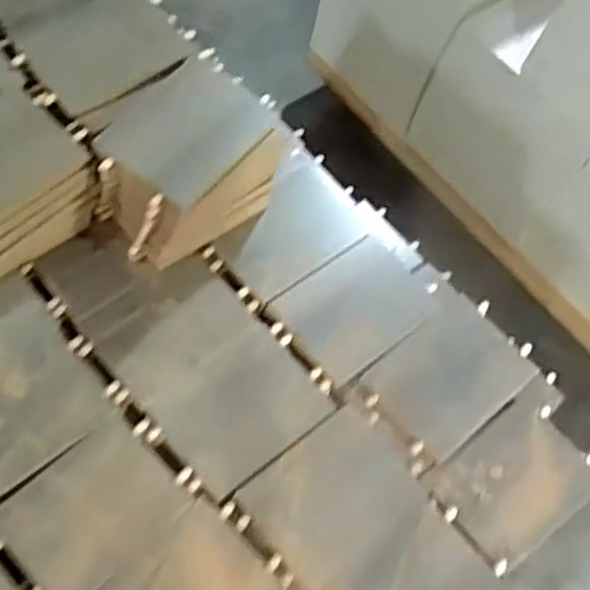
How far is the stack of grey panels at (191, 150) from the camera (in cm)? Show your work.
Opposite edges: (113, 217), (274, 115)
Physical size ≈ 20.1 cm
Apparent size = √((274 − 113)² + (217 − 115)²) = 191 px
Focal length ≈ 770 px
Distance = focal length × physical size / apparent size = 770 × 20.1 / 191 = 81.0 cm
